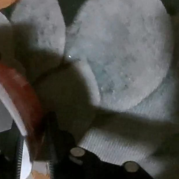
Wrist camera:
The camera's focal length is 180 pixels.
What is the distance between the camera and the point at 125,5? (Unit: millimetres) 122 mm
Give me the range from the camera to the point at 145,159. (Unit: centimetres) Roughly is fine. 13 cm
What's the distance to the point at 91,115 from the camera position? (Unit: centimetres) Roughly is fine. 14 cm
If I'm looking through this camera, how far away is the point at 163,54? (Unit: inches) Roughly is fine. 5 in
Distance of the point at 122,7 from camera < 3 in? No
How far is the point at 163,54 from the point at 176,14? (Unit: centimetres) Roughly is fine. 3 cm
